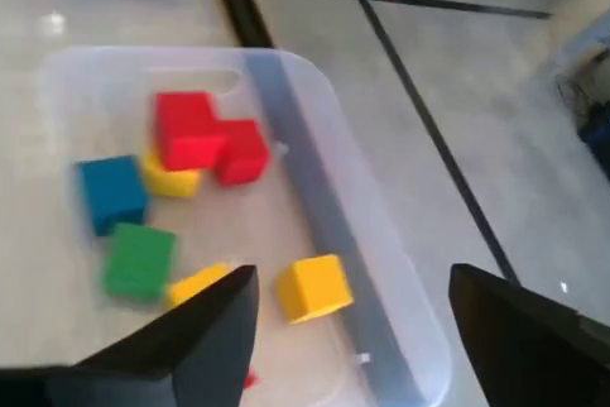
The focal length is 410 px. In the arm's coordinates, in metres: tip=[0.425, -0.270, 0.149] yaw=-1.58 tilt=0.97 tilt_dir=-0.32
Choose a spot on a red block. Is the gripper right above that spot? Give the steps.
Red block: at (190, 137)
Going straight down, the gripper lands at: (224, 380)
Error right in the picture ≈ -0.046 m
Error up in the picture ≈ 0.102 m
Picture right, in the arm's axes = (cos(yaw), sin(yaw)) = (cos(-1.58), sin(-1.58)) = (-0.009, -1.000)
Picture up, in the arm's axes = (-sin(yaw), cos(yaw)) = (1.000, -0.009)
Move = error right * picture right + error up * picture up = -0.046 * (-0.009, -1.000) + 0.102 * (1.000, -0.009) = (0.102, 0.045) m
Target = tip + move = (0.425, -0.270) + (0.102, 0.045) = (0.527, -0.225) m
Length of the move = sqrt(0.102^2 + 0.045^2) = 0.111 m
Lined up (within 0.02 m)? 0.111 >= 0.02, so no
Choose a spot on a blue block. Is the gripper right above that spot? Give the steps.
Blue block: at (114, 191)
Going straight down, the gripper lands at: (224, 380)
Error right in the picture ≈ -0.075 m
Error up in the picture ≈ 0.080 m
Picture right, in the arm's axes = (cos(yaw), sin(yaw)) = (cos(-1.58), sin(-1.58)) = (-0.009, -1.000)
Picture up, in the arm's axes = (-sin(yaw), cos(yaw)) = (1.000, -0.009)
Move = error right * picture right + error up * picture up = -0.075 * (-0.009, -1.000) + 0.080 * (1.000, -0.009) = (0.081, 0.074) m
Target = tip + move = (0.425, -0.270) + (0.081, 0.074) = (0.506, -0.196) m
Length of the move = sqrt(0.081^2 + 0.074^2) = 0.110 m
Lined up (within 0.02 m)? 0.110 >= 0.02, so no
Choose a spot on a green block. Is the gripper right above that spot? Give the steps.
Green block: at (142, 248)
Going straight down, the gripper lands at: (224, 380)
Error right in the picture ≈ -0.055 m
Error up in the picture ≈ 0.052 m
Picture right, in the arm's axes = (cos(yaw), sin(yaw)) = (cos(-1.58), sin(-1.58)) = (-0.009, -1.000)
Picture up, in the arm's axes = (-sin(yaw), cos(yaw)) = (1.000, -0.009)
Move = error right * picture right + error up * picture up = -0.055 * (-0.009, -1.000) + 0.052 * (1.000, -0.009) = (0.052, 0.055) m
Target = tip + move = (0.425, -0.270) + (0.052, 0.055) = (0.477, -0.215) m
Length of the move = sqrt(0.052^2 + 0.055^2) = 0.076 m
Lined up (within 0.02 m)? 0.076 >= 0.02, so no
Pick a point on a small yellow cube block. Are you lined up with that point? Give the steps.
Small yellow cube block: at (176, 183)
Going straight down, the gripper lands at: (224, 380)
Error right in the picture ≈ -0.047 m
Error up in the picture ≈ 0.097 m
Picture right, in the arm's axes = (cos(yaw), sin(yaw)) = (cos(-1.58), sin(-1.58)) = (-0.009, -1.000)
Picture up, in the arm's axes = (-sin(yaw), cos(yaw)) = (1.000, -0.009)
Move = error right * picture right + error up * picture up = -0.047 * (-0.009, -1.000) + 0.097 * (1.000, -0.009) = (0.097, 0.046) m
Target = tip + move = (0.425, -0.270) + (0.097, 0.046) = (0.522, -0.224) m
Length of the move = sqrt(0.097^2 + 0.046^2) = 0.107 m
Lined up (within 0.02 m)? 0.107 >= 0.02, so no
